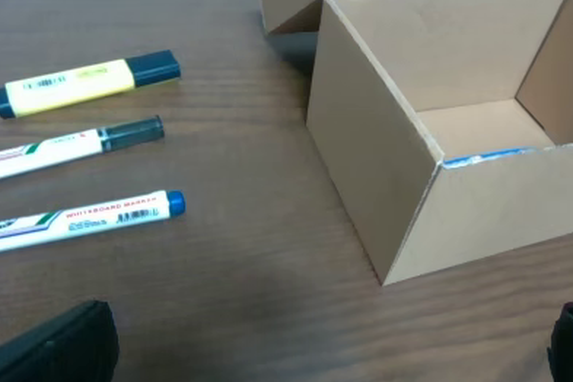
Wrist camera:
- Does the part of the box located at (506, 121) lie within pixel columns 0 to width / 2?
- No
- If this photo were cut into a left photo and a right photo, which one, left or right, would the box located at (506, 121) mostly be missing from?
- Left
